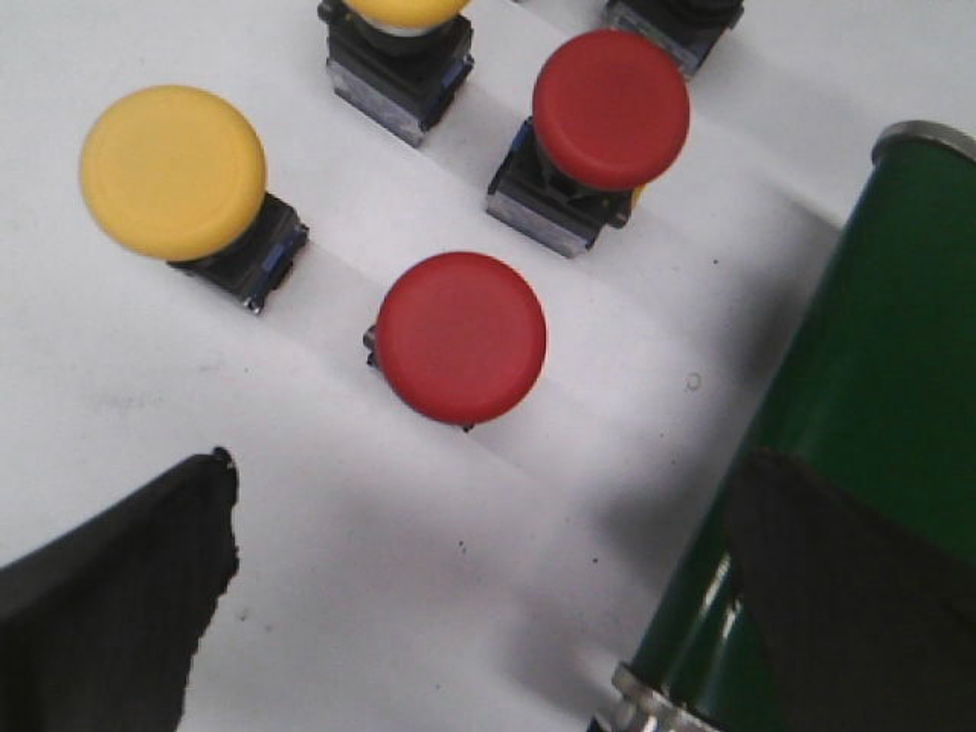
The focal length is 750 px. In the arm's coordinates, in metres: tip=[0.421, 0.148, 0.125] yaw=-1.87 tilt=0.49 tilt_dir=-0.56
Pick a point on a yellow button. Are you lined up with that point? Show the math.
Yellow button: at (174, 174)
Where the gripper would land: (421, 483)
Error right in the image ≈ -0.061 m
Error up in the image ≈ 0.070 m
Image right, in the arm's axes = (cos(yaw), sin(yaw)) = (cos(-1.87), sin(-1.87)) = (-0.295, -0.956)
Image up, in the arm's axes = (-sin(yaw), cos(yaw)) = (0.956, -0.295)
Move = error right · image right + error up · image up = -0.061 · (-0.295, -0.956) + 0.070 · (0.956, -0.295) = (0.085, 0.038) m
New position = tip + move = (0.421, 0.148) + (0.085, 0.038) = (0.506, 0.186) m
Length of the move = √(0.085² + 0.038²) = 0.093 m
Lined up (within 0.02 m)? 0.093 ≥ 0.02, so no
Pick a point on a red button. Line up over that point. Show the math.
Red button: at (462, 321)
Where the gripper would land: (421, 483)
Error right in the image ≈ 0.002 m
Error up in the image ≈ 0.042 m
Image right, in the arm's axes = (cos(yaw), sin(yaw)) = (cos(-1.87), sin(-1.87)) = (-0.295, -0.956)
Image up, in the arm's axes = (-sin(yaw), cos(yaw)) = (0.956, -0.295)
Move = error right · image right + error up · image up = 0.002 · (-0.295, -0.956) + 0.042 · (0.956, -0.295) = (0.040, -0.014) m
New position = tip + move = (0.421, 0.148) + (0.040, -0.014) = (0.461, 0.134) m
Length of the move = √(0.040² + (-0.014)²) = 0.042 m
Already lined up (within 0.02 m)? 0.042 ≥ 0.02, so no
